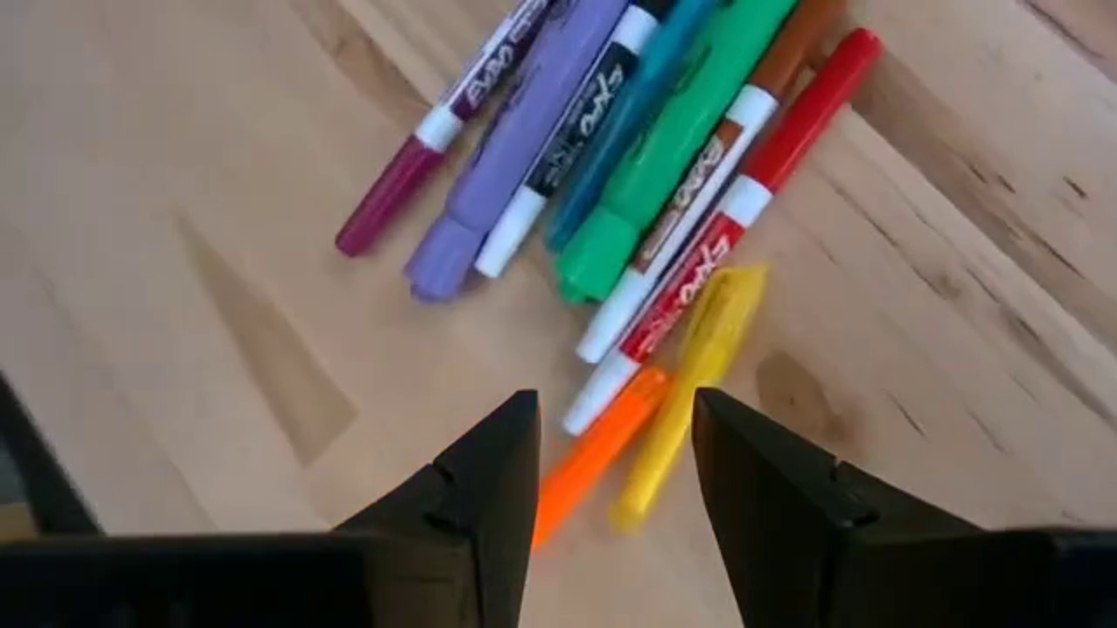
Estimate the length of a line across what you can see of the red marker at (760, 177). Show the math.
Real span: about 13.8 cm
Edge pixels: (567, 429), (871, 33)
Apparent span = sqrt((871 - 567)^2 + (429 - 33)^2) = 499 px
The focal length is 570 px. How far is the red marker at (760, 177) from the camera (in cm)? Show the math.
Distance from the camera = focal length * real span / apparent span = 570 * 13.8 / 499 = 15.8 cm
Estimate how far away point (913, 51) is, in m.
0.150
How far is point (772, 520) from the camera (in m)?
0.073
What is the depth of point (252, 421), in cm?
21.7
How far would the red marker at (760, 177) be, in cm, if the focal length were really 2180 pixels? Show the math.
Distance from the camera = focal length * real span / apparent span = 2180 * 13.8 / 499 = 60.3 cm
